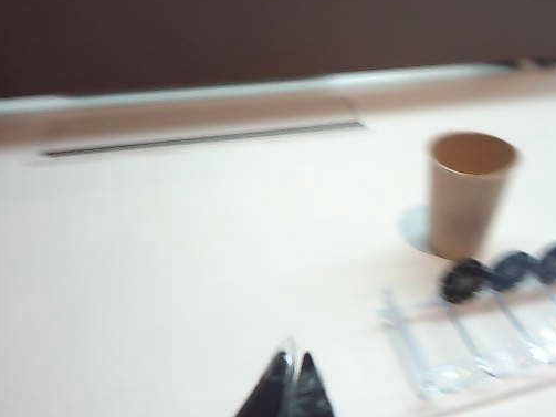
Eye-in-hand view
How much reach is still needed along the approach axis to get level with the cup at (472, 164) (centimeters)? 31.4 centimeters
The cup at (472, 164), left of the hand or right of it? right
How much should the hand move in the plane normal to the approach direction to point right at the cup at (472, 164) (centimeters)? right: 11.8 centimeters; down: 12.2 centimeters
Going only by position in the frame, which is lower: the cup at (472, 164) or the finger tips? the finger tips
